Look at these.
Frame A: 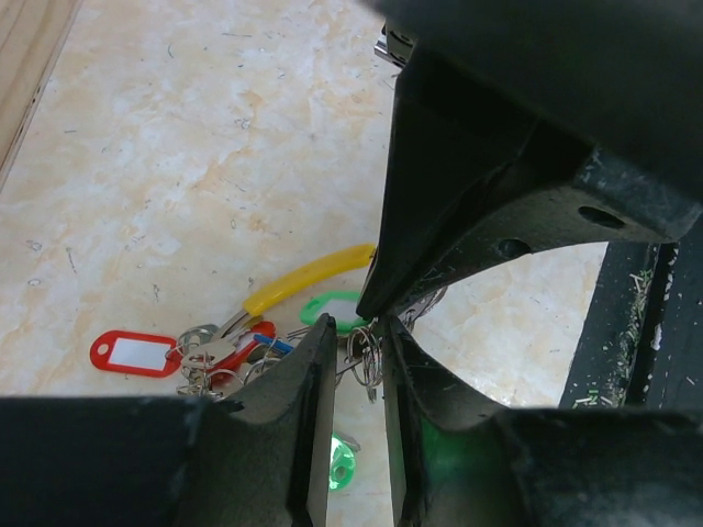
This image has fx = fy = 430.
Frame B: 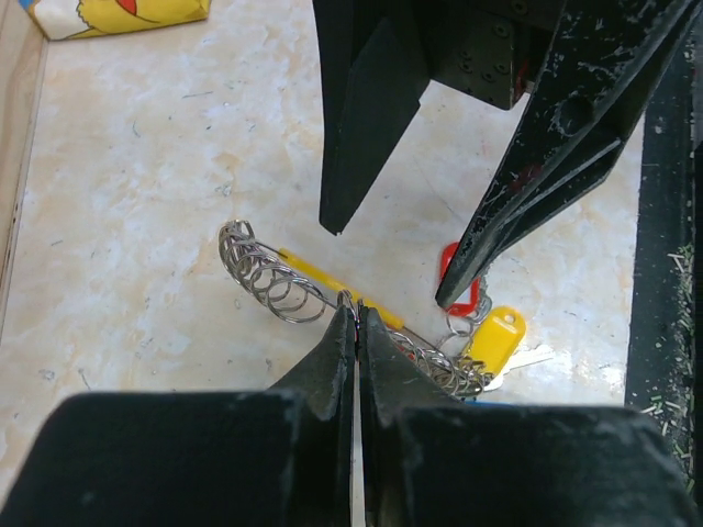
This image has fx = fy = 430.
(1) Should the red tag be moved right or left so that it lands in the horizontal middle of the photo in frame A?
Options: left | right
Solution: right
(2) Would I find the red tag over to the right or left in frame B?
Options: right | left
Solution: right
